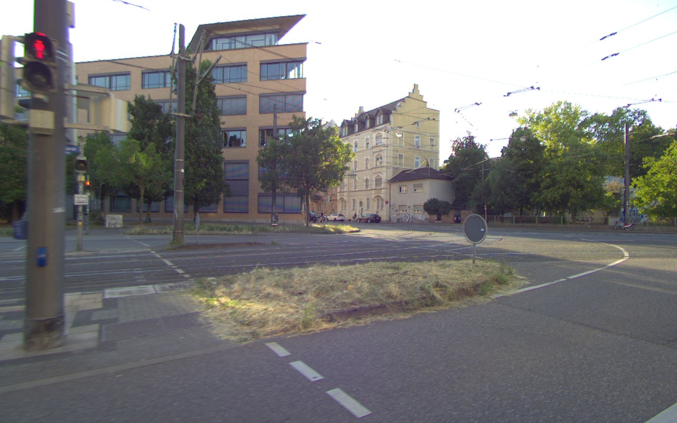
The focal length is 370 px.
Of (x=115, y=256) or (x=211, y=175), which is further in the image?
(x=211, y=175)

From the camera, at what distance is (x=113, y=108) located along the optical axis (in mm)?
4429

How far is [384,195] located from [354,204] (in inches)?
347

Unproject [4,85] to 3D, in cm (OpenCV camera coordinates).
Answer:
(-348, -127, 383)

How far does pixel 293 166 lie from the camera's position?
99.3 ft

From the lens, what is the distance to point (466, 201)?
165ft

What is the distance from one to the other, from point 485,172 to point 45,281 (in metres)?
51.4

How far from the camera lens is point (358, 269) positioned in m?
7.04

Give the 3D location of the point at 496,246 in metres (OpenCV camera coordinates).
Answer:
(6.05, 1.28, 14.05)

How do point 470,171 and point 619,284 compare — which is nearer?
point 619,284

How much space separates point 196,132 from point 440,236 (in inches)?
886

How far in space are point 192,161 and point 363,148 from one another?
3965 cm

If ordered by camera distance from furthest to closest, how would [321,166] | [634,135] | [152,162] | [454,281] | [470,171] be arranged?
[634,135]
[470,171]
[321,166]
[152,162]
[454,281]

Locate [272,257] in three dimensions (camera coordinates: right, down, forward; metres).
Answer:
(-1.89, 1.26, 10.53)

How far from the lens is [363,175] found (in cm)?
6678

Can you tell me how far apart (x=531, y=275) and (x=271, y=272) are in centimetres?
568

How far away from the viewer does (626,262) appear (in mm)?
9903

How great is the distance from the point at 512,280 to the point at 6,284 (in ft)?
31.8

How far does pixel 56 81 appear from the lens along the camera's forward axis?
394 cm

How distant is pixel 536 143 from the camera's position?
42723 millimetres

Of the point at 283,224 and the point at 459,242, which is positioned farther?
the point at 283,224

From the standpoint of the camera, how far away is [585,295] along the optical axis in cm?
629

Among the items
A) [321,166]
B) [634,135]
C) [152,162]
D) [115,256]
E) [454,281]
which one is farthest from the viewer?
[634,135]
